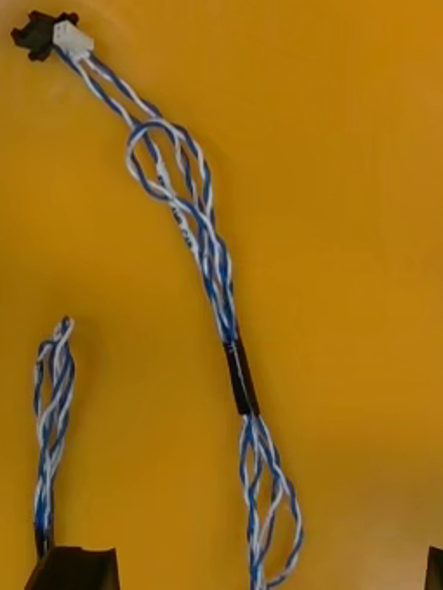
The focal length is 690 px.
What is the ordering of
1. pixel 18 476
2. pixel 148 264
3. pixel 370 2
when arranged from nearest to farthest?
pixel 370 2 → pixel 148 264 → pixel 18 476

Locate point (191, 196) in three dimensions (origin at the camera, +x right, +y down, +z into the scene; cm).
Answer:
(-0.7, -2.4, 16.6)

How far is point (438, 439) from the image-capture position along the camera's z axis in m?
0.182

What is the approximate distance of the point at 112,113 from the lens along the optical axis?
16.2 cm

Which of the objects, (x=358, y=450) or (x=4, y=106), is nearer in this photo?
(x=4, y=106)

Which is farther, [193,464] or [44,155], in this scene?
[193,464]

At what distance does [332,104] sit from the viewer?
15.8 centimetres

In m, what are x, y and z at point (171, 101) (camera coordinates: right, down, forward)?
(-0.012, -0.046, 0.160)

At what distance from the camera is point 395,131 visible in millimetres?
159

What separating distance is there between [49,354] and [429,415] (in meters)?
0.100

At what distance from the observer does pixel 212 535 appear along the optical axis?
195 mm

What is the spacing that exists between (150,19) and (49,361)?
0.289 ft

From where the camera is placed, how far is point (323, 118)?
15.9 centimetres

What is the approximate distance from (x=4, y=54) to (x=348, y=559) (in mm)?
160

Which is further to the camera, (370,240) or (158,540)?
(158,540)

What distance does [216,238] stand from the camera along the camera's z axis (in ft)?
0.536

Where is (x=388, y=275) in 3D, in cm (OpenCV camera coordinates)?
(4.2, -0.5, 16.9)

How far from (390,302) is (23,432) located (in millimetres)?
102

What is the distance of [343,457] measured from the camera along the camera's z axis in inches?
7.30

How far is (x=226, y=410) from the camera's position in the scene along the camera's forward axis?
7.22 inches

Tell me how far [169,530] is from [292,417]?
4.8cm

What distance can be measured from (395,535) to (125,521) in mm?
74

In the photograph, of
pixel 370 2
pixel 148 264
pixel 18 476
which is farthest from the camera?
pixel 18 476
